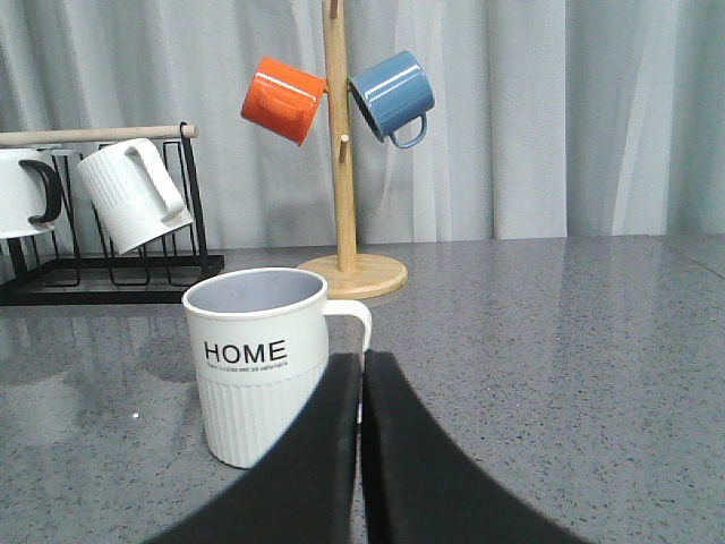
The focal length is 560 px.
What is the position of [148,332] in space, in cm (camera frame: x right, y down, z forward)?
(-19.3, 6.8, 51.6)

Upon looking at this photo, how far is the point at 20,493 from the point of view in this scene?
30.7 centimetres

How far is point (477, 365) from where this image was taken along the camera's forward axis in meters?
0.426

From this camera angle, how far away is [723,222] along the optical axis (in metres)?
0.721

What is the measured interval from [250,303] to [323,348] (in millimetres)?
70

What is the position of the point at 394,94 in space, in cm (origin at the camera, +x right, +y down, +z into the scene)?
(3.5, -16.2, 55.3)

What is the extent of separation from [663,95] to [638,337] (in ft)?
1.229

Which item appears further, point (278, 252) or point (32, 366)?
point (278, 252)

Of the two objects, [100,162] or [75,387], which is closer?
[75,387]

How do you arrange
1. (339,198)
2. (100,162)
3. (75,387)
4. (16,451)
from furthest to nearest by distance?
1. (339,198)
2. (100,162)
3. (75,387)
4. (16,451)

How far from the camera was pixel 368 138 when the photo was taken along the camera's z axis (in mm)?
731

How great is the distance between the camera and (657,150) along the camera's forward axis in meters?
0.709

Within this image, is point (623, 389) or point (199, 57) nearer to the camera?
point (623, 389)

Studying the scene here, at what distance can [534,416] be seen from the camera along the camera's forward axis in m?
0.357

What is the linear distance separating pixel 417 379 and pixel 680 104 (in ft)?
1.763

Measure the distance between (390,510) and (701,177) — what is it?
79.8 centimetres

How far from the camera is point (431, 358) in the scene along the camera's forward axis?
439 millimetres

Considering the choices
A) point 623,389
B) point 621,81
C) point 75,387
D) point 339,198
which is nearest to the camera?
point 623,389

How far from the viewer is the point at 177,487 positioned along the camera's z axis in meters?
0.305

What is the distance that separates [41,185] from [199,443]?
0.391m

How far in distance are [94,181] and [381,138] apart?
0.950 ft

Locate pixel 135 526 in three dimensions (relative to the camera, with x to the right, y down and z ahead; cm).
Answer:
(-11.1, 13.3, 27.9)

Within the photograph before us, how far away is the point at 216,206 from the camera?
78.9cm
